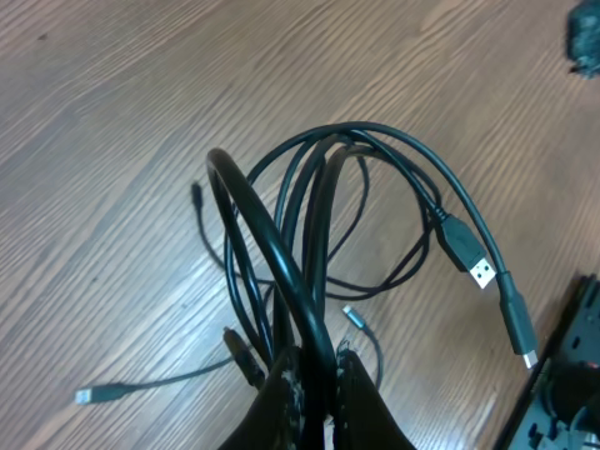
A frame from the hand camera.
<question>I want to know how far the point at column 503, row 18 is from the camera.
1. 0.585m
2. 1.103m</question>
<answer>1. 0.585m</answer>
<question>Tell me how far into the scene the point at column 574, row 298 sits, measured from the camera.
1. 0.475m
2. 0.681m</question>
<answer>1. 0.475m</answer>
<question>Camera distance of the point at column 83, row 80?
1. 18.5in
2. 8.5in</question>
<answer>1. 18.5in</answer>
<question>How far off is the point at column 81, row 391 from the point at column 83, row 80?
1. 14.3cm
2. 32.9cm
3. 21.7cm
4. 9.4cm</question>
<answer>2. 32.9cm</answer>
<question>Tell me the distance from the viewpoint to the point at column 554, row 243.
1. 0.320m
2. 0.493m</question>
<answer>2. 0.493m</answer>
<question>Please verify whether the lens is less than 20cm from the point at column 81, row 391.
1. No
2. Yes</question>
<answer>1. No</answer>
